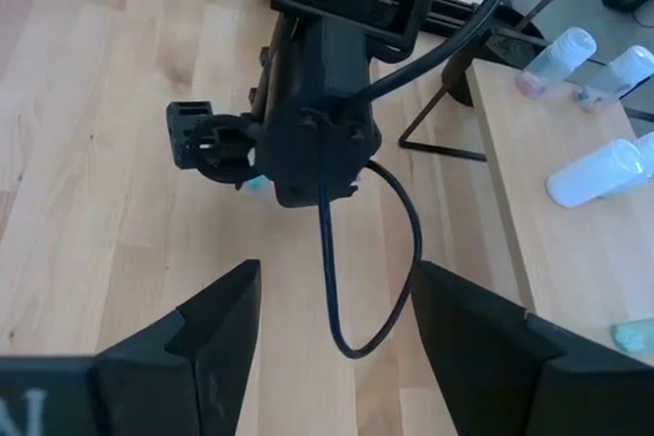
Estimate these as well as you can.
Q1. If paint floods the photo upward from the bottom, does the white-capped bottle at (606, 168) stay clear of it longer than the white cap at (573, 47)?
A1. no

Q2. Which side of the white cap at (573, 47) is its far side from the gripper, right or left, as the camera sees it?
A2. right

